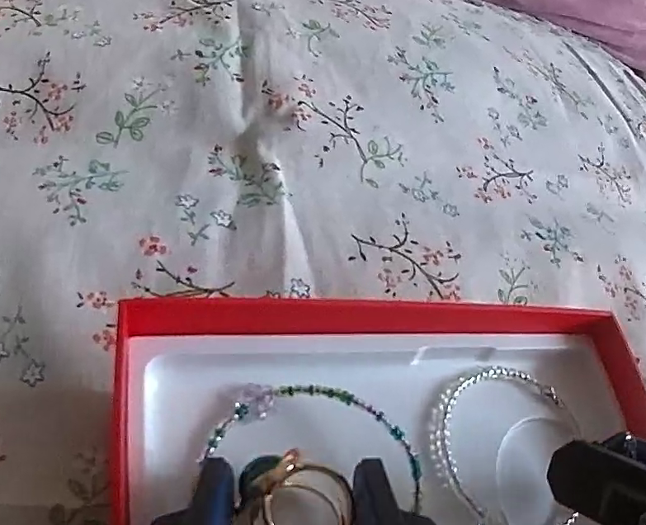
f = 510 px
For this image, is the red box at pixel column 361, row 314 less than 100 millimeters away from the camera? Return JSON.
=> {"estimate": false}
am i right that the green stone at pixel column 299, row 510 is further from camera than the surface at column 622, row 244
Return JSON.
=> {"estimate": false}
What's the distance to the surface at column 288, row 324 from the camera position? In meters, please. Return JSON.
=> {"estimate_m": 0.144}
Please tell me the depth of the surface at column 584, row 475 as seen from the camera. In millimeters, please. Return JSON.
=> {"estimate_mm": 118}
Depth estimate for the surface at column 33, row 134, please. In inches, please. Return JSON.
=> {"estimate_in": 9.3}
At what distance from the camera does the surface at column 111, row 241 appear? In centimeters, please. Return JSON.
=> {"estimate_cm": 19.6}
